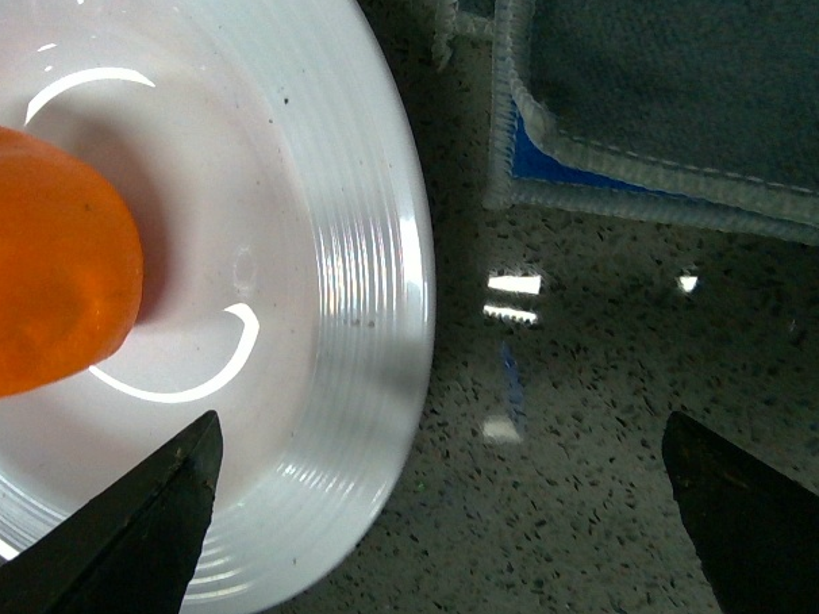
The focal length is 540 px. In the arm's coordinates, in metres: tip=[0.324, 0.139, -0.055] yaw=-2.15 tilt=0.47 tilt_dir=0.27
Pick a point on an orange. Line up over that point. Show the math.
Orange: at (49, 257)
Spot straight below the gripper: (478, 355)
Error right in the picture ≈ -0.092 m
Error up in the picture ≈ 0.025 m
Picture right, in the arm's axes = (cos(yaw), sin(yaw)) = (cos(-2.15), sin(-2.15)) = (-0.547, -0.837)
Picture up, in the arm's axes = (-sin(yaw), cos(yaw)) = (0.837, -0.547)
Move = error right × picture right + error up × picture up = -0.092 × (-0.547, -0.837) + 0.025 × (0.837, -0.547) = (0.071, 0.063) m
New position = tip + move = (0.324, 0.139) + (0.071, 0.063) = (0.395, 0.202) m
Length of the move = √(0.071² + 0.063²) = 0.095 m
Lined up before the move (within 0.02 m)? 0.095 ≥ 0.02, so no
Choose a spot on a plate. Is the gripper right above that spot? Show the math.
Plate: at (231, 100)
Spot straight below the gripper: (478, 355)
Error right in the picture ≈ -0.063 m
Error up in the picture ≈ 0.063 m
Picture right, in the arm's axes = (cos(yaw), sin(yaw)) = (cos(-2.15), sin(-2.15)) = (-0.547, -0.837)
Picture up, in the arm's axes = (-sin(yaw), cos(yaw)) = (0.837, -0.547)
Move = error right × picture right + error up × picture up = -0.063 × (-0.547, -0.837) + 0.063 × (0.837, -0.547) = (0.087, 0.018) m
New position = tip + move = (0.324, 0.139) + (0.087, 0.018) = (0.411, 0.157) m
Length of the move = √(0.087² + 0.018²) = 0.089 m
Lined up (within 0.02 m)? 0.089 ≥ 0.02, so no
